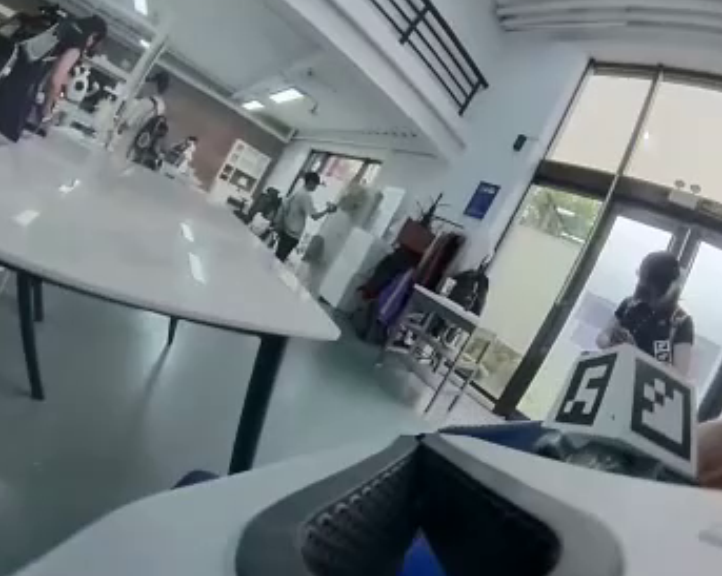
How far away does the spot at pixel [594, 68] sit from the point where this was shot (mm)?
2911 millimetres

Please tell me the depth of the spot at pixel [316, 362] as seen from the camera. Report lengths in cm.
242.0 centimetres

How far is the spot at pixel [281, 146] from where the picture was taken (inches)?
287.1 inches

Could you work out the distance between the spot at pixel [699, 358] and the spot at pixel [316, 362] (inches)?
125.9 inches

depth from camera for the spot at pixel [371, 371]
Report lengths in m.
2.673 metres

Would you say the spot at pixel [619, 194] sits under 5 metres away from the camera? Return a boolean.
true

